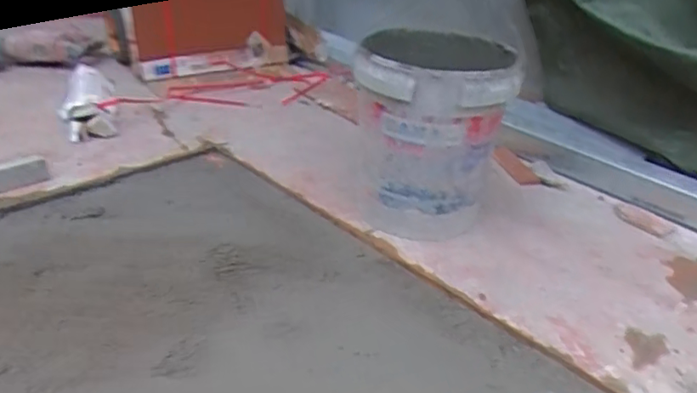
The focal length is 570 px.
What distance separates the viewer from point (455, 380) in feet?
2.813

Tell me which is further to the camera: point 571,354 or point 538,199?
point 538,199

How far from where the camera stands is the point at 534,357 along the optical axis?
915mm

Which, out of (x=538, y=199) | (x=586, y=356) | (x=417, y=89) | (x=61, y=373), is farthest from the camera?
(x=538, y=199)

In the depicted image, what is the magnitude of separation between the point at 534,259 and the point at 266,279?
516mm

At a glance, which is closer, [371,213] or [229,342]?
[229,342]

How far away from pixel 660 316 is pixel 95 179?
1.251 m

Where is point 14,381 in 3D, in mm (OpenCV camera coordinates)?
(-472, 262, 807)

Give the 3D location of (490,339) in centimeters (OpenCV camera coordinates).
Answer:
(23.7, 23.8, 94.8)

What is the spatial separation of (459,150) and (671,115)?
633 millimetres

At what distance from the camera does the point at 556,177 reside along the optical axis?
151.3cm

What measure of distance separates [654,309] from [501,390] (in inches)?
15.18

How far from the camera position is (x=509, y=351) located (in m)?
0.930

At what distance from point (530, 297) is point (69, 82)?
60.18 inches

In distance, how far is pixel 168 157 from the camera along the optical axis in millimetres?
1557

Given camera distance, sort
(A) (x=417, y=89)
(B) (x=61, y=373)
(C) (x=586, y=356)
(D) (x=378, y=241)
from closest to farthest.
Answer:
(B) (x=61, y=373) → (C) (x=586, y=356) → (A) (x=417, y=89) → (D) (x=378, y=241)

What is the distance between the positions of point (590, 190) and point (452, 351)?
0.746 m

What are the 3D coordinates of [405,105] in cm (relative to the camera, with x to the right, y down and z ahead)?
(10.6, -17.0, 107.0)

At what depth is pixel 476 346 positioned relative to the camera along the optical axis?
0.934 meters

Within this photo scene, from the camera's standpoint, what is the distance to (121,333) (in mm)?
879

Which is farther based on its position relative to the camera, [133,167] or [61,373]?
[133,167]

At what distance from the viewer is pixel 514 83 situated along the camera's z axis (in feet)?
3.588

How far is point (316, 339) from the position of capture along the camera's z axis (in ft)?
2.909
